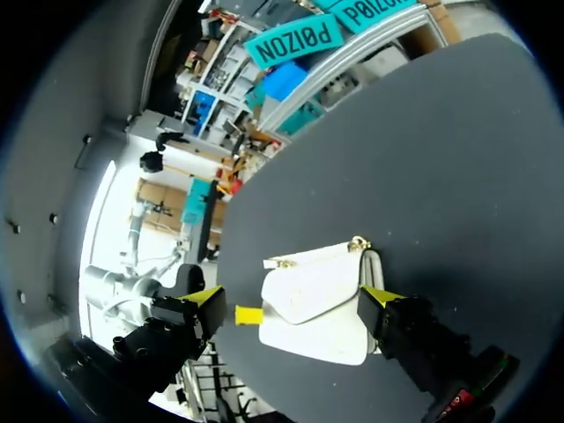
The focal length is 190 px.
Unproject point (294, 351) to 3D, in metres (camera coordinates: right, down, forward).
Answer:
(0.004, 0.178, 0.207)

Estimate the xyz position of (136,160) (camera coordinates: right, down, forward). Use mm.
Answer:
(-2934, -1101, 2474)

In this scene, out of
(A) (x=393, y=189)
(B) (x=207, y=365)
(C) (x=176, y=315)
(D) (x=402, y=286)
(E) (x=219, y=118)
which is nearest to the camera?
(C) (x=176, y=315)

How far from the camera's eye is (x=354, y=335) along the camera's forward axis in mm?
157

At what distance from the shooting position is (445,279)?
139mm

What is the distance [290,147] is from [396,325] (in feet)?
1.64

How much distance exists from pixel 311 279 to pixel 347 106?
357 millimetres

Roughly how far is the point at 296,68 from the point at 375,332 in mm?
820

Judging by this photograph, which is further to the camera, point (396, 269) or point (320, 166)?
point (320, 166)

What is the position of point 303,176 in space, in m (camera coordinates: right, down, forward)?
(0.025, -0.093, 0.402)

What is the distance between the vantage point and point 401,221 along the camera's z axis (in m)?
0.20

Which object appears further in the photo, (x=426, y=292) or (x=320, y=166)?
(x=320, y=166)

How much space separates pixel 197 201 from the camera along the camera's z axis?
4.445 feet

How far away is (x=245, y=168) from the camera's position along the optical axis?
319.0cm

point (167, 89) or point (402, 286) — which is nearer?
point (402, 286)

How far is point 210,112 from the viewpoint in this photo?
8.324 ft

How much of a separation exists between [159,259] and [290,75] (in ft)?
9.55

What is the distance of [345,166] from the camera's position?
0.31 meters

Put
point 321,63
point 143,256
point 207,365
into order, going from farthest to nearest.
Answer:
point 143,256
point 207,365
point 321,63

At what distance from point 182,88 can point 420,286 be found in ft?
12.03

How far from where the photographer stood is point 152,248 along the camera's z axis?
7.665ft

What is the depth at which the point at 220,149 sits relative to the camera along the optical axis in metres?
3.27

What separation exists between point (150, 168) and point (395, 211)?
327.6 cm
